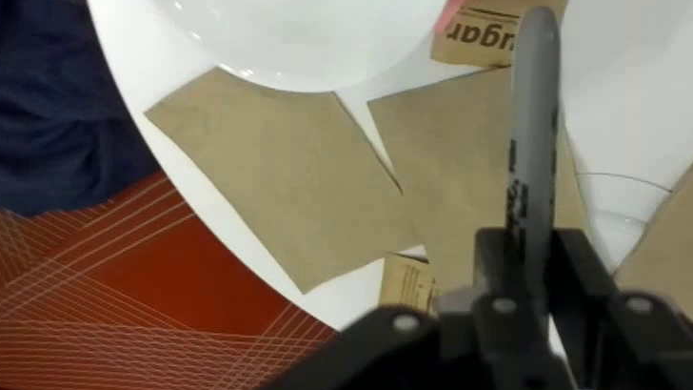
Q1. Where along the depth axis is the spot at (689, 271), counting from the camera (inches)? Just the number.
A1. 17.1

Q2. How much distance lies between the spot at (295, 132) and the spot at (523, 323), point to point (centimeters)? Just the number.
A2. 32.0

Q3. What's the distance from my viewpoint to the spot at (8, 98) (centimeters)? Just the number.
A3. 74.5

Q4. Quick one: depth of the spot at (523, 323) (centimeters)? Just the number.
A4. 12.0

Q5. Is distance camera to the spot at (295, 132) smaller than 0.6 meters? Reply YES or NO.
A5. YES

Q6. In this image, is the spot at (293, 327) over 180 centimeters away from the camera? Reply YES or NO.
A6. NO

